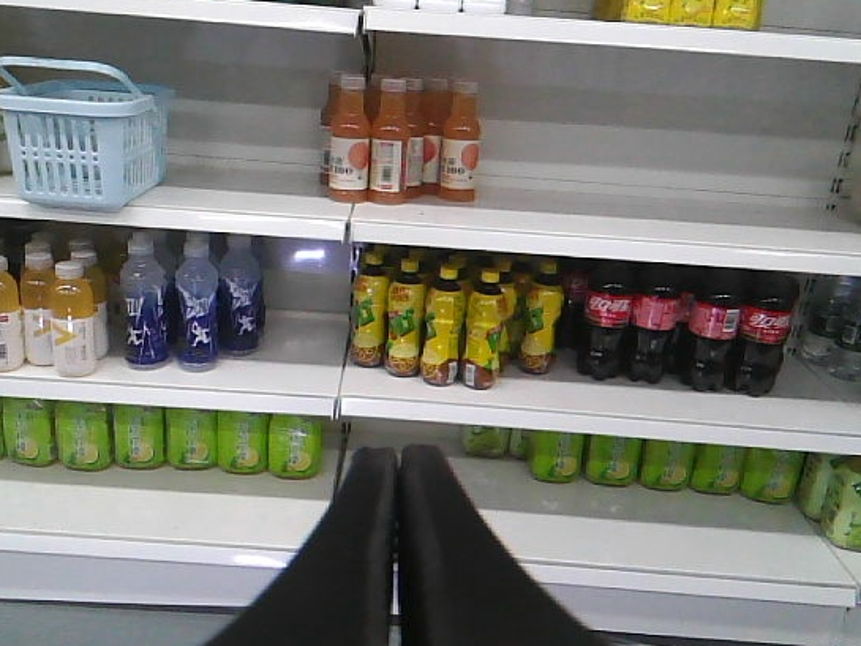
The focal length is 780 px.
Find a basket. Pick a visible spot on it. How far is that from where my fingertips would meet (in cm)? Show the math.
Where the fingertips would meet: at (395, 503), depth ≈ 12.0 cm
Basket: at (75, 135), depth ≈ 107.4 cm
Ahead = object depth - fingertip depth = 107.4 - 12.0 = 95.4 cm
Right of the fingertips ≈ -43.5 cm
Down from the fingertips ≈ -26.7 cm
Straight-line distance = √(ahead² + right² + down²) = √(95.4² + (-43.5)² + (-26.7)²) = 108.2 cm
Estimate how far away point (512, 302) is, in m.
1.19
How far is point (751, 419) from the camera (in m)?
1.30
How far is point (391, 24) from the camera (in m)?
1.06
